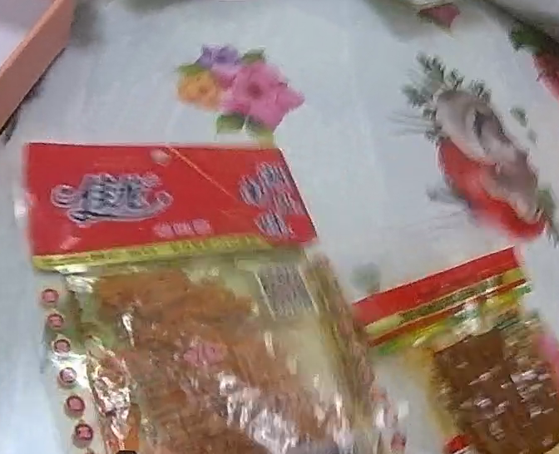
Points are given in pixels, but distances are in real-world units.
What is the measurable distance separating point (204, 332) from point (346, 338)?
0.051 metres

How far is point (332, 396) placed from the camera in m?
0.197

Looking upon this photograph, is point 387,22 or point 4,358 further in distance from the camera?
point 387,22

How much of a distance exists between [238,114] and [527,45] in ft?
0.857

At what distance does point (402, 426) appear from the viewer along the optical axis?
199mm

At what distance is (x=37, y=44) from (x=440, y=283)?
0.180m

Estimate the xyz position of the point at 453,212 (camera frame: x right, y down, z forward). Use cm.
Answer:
(7.9, -0.8, 27.6)

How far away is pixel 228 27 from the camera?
29.8 cm

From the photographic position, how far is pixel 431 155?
0.293m

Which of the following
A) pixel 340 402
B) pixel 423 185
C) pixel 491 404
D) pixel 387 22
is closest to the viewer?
pixel 340 402

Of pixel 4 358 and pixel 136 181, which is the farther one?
pixel 136 181

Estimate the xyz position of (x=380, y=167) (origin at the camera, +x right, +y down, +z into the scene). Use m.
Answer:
(0.045, -0.027, 0.275)

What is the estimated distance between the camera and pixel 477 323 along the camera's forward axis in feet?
0.775

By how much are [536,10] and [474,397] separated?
0.978 ft

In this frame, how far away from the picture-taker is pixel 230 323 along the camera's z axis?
20.0 cm

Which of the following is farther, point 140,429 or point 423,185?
point 423,185

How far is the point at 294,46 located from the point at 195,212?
0.415ft

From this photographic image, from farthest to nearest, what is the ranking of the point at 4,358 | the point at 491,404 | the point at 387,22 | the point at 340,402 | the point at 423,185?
the point at 387,22
the point at 423,185
the point at 491,404
the point at 340,402
the point at 4,358

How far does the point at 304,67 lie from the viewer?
0.298 metres

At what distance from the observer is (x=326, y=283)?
225 millimetres

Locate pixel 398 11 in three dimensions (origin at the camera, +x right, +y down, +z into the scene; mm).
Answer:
(74, -135, 366)

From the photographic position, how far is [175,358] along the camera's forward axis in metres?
0.185

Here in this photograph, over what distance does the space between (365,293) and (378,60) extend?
151 mm
